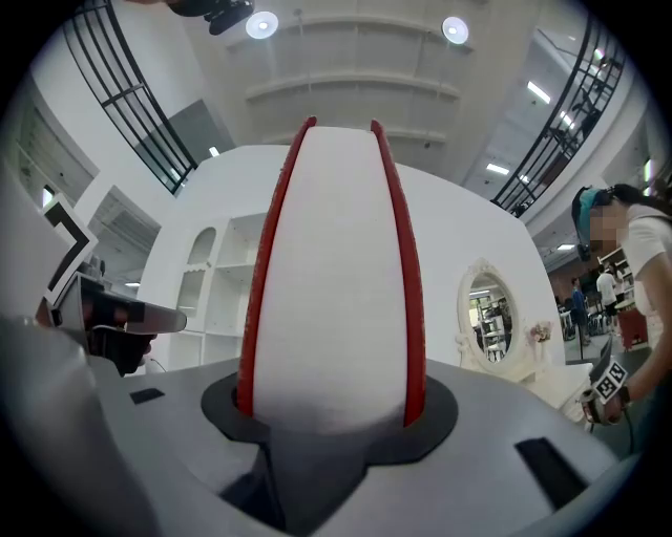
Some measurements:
[request] 700 millimeters — is pixel (429, 253) closer than that to the camera? Answer yes or no.
[reply] no
[request] Tell me: pixel (459, 146) or pixel (432, 215), which is nearer the camera?
[reply] pixel (432, 215)
[request] What is the distance between the camera and pixel (427, 249) in mm? No need to be exact.
[reply] 936 millimeters
[request] nearer the camera? pixel (254, 158) or pixel (449, 224)
[reply] pixel (449, 224)
